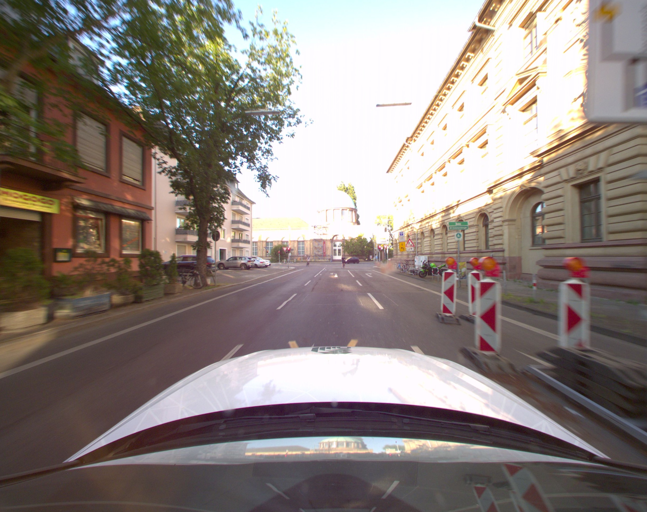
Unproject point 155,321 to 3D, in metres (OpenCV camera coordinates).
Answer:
(-4.62, 1.76, 6.47)

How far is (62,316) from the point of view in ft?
19.8

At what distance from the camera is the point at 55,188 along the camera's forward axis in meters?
8.45

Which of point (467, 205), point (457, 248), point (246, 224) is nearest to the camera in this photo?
point (467, 205)

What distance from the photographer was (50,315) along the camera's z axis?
5.56 metres

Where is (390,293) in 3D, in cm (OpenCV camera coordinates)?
(261, 161, 1007)

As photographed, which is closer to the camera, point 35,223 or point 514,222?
point 35,223

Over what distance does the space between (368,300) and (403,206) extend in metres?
31.5

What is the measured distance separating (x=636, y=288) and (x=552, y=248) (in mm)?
3077

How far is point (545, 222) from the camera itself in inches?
400

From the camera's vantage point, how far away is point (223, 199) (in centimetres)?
1178

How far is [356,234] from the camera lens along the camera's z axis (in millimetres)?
71771

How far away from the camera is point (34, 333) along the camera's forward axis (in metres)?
5.17

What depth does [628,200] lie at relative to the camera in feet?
24.0

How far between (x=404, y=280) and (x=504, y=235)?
246 inches

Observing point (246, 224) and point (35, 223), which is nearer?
point (35, 223)

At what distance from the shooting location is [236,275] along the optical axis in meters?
21.9

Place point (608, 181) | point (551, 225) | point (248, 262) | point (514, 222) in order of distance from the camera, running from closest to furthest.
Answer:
point (608, 181)
point (551, 225)
point (514, 222)
point (248, 262)

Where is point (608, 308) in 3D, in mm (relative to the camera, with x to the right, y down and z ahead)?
(7470, 1413, 6456)

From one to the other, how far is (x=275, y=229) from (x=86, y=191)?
6481cm

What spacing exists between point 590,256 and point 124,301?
15481 millimetres

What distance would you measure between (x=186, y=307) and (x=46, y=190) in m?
6.43

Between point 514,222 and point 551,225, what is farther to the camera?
point 514,222
